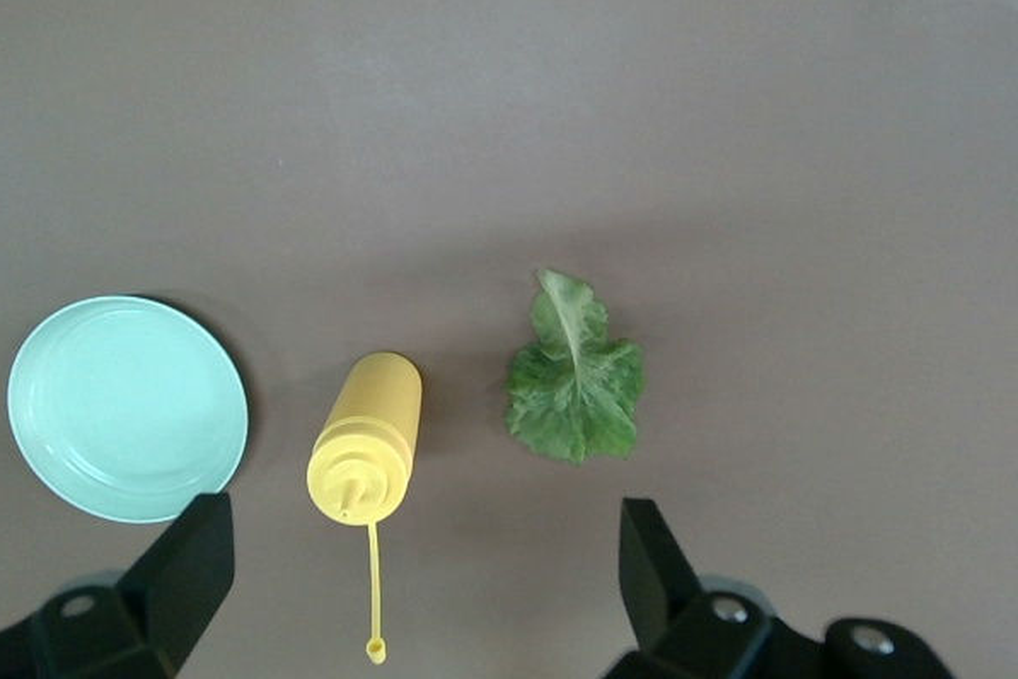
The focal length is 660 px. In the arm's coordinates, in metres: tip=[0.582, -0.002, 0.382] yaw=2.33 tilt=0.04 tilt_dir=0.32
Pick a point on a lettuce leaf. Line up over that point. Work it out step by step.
Lettuce leaf: pixel (577, 381)
Going straight down, the gripper lands at: (466, 275)
Error right in the image ≈ 0.091 m
Error up in the image ≈ -0.087 m
Image right, in the arm's axes = (cos(yaw), sin(yaw)) = (cos(2.33), sin(2.33)) = (-0.688, 0.725)
Image up, in the arm's axes = (-sin(yaw), cos(yaw)) = (-0.725, -0.688)
Move = error right * image right + error up * image up = 0.091 * (-0.688, 0.725) + (-0.087) * (-0.725, -0.688) = (0.000, 0.126) m
New position = tip + move = (0.582, -0.002) + (0.000, 0.126) = (0.582, 0.124) m
Distance to move = sqrt(0.000^2 + 0.126^2) = 0.126 m
Lined up to begin with (within 0.02 m)? 0.126 >= 0.02, so no
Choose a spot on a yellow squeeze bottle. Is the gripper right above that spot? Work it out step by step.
Yellow squeeze bottle: pixel (364, 449)
Going straight down, the gripper lands at: (466, 275)
Error right in the image ≈ -0.059 m
Error up in the image ≈ -0.079 m
Image right, in the arm's axes = (cos(yaw), sin(yaw)) = (cos(2.33), sin(2.33)) = (-0.688, 0.725)
Image up, in the arm's axes = (-sin(yaw), cos(yaw)) = (-0.725, -0.688)
Move = error right * image right + error up * image up = -0.059 * (-0.688, 0.725) + (-0.079) * (-0.725, -0.688) = (0.098, 0.012) m
New position = tip + move = (0.582, -0.002) + (0.098, 0.012) = (0.680, 0.010) m
Distance to move = sqrt(0.098^2 + 0.012^2) = 0.099 m
Lined up (within 0.02 m)? 0.099 >= 0.02, so no
